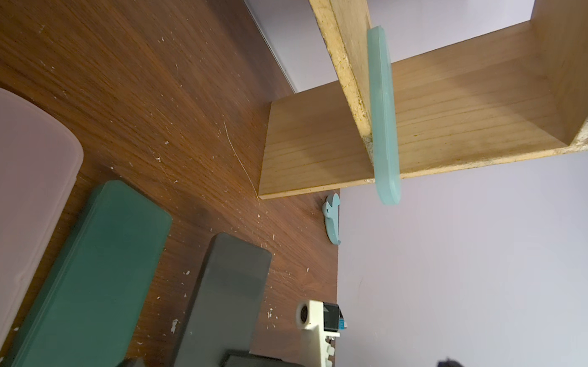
camera range to point (330, 134):
48 centimetres
point (542, 338) camera distance:
60 centimetres
Euclidean distance point (542, 338) to point (523, 277):
13 centimetres
foreground pick, point (281, 164) vs point (52, 202):
Point (52, 202)
nearer item, point (187, 216) vs point (523, 277):
Point (187, 216)
point (254, 365) depth (from camera):
26 centimetres
est. distance point (254, 365) to point (281, 164):
31 centimetres
dist point (187, 216) to point (52, 202):
15 centimetres
